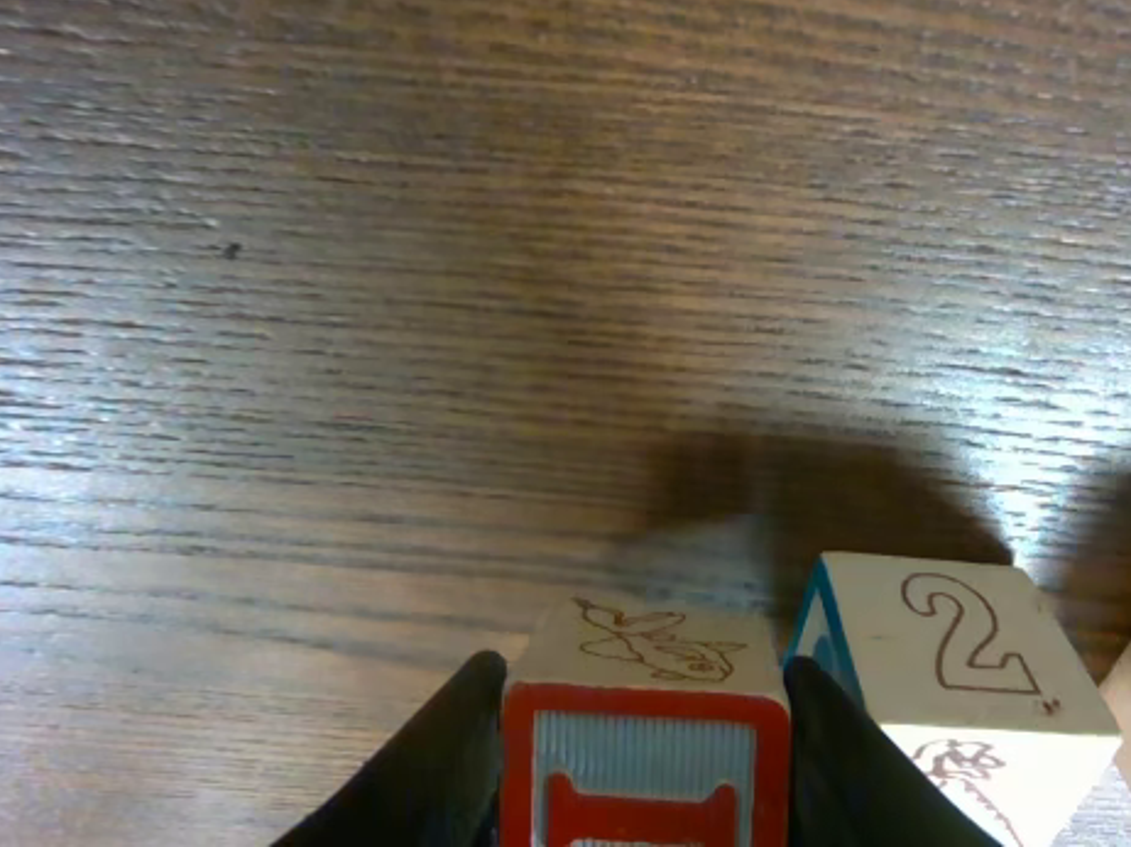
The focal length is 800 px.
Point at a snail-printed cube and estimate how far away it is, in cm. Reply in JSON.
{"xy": [642, 725], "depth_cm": 7.8}
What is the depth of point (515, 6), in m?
0.076
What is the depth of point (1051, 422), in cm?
10.2
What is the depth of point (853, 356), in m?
0.097
